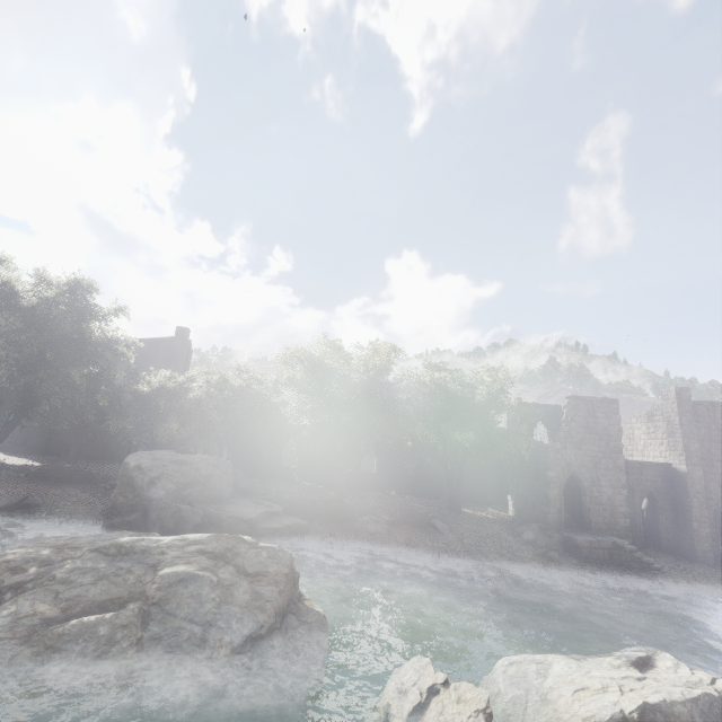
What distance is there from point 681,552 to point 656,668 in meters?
23.4

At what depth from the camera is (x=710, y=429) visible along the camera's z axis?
2830 cm

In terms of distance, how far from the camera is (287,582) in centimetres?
1034

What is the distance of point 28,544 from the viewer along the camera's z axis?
377 inches

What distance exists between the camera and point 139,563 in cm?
943

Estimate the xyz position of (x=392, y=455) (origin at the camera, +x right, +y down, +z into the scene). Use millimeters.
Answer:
(3346, 10160, 38938)

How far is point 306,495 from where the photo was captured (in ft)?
86.3

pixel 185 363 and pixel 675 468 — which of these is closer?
pixel 675 468

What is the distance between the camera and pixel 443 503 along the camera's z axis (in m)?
33.3

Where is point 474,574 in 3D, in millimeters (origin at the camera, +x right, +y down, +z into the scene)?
(5859, 11048, 18656)

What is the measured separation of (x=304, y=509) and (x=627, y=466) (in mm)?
24915

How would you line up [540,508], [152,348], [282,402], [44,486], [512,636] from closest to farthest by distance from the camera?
[512,636], [44,486], [540,508], [282,402], [152,348]

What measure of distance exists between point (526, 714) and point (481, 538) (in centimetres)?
1544

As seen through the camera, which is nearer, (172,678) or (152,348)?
(172,678)

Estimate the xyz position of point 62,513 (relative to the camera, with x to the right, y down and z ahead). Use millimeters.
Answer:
(-14000, 7172, 16938)

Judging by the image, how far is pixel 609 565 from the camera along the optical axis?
22.7 meters

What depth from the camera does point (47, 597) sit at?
8312mm

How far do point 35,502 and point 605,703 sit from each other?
22569 mm

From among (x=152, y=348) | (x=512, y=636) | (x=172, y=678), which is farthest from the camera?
(x=152, y=348)

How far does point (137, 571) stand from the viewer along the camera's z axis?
364 inches

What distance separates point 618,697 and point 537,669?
1.98 metres

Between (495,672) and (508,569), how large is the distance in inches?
444

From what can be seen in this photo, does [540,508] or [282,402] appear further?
[282,402]
